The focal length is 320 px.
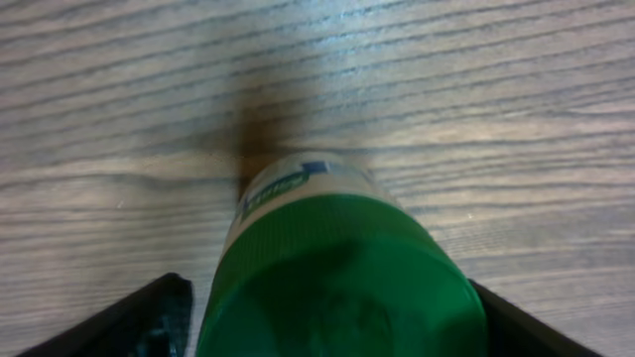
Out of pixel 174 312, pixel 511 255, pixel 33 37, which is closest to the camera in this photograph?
pixel 174 312

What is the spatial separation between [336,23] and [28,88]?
12.3 cm

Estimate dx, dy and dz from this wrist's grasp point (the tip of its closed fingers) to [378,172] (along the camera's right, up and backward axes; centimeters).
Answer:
(2.8, 3.7, -5.2)

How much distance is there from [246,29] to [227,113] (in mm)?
34

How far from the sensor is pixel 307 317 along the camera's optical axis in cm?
6.3

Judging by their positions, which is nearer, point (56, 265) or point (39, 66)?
point (39, 66)

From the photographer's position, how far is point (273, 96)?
13.4cm

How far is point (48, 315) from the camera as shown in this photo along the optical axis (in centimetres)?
15.0

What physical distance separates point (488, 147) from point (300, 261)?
0.124 m

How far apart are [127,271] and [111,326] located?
97mm

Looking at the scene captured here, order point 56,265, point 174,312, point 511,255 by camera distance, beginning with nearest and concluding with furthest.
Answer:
point 174,312 < point 56,265 < point 511,255

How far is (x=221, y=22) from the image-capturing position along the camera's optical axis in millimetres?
124

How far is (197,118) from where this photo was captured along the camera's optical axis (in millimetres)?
133

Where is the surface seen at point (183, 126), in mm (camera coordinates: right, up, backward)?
(-56, 22, -133)

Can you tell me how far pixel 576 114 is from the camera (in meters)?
0.150

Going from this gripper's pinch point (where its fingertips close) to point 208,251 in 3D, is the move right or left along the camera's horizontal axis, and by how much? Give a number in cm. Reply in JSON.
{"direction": "left", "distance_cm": 5.0}

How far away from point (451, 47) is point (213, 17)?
9.8 centimetres

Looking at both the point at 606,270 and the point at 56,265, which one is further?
the point at 606,270

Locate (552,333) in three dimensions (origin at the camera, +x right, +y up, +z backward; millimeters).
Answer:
(47, -31, -64)

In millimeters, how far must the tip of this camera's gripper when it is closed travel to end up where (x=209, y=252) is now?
74

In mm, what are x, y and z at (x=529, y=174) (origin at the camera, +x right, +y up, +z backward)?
(103, 3, -156)

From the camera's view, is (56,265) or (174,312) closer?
(174,312)

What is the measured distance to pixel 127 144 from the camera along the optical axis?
5.22 inches

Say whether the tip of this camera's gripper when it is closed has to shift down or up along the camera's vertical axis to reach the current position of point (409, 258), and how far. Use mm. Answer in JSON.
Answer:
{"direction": "up", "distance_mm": 17}

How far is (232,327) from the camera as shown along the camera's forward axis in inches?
2.42

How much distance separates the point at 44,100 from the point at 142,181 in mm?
47

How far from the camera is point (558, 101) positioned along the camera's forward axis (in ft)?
0.483
